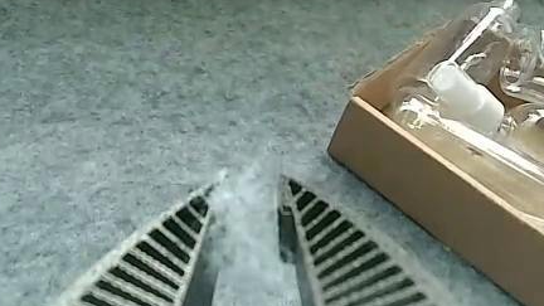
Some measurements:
What length does the cap at (467, 98) have?
A. 0.9 centimeters B. 1.6 centimeters C. 2.7 centimeters D. 4.7 centimeters
Answer:
D. 4.7 centimeters
How wide does the cap at (467, 98) measure?
A. 2.2 centimeters B. 4.8 centimeters
Answer:
A. 2.2 centimeters
I want to know how far the cap at (467, 98) is from the camera.
A. 29.0 centimeters B. 56.0 centimeters
Answer:
A. 29.0 centimeters
